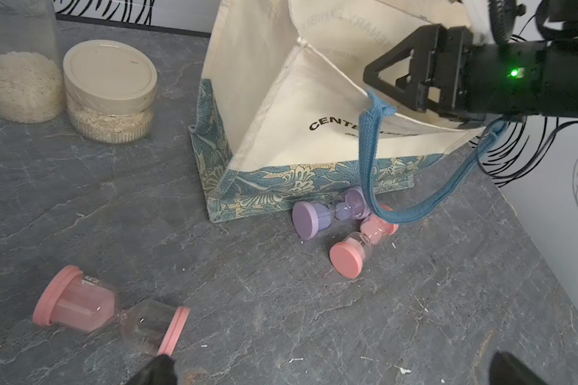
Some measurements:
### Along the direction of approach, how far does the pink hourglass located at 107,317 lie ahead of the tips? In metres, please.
0.133 m forward.

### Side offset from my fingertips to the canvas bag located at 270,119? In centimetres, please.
5.0 cm left, more or less.

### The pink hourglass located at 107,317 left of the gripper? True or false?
true

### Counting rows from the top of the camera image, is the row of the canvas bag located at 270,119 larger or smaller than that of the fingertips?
The row number is smaller for the canvas bag located at 270,119.

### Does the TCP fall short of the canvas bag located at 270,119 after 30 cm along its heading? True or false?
false

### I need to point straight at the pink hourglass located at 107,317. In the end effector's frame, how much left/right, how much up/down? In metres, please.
Go 0.183 m left and 0.134 m down.

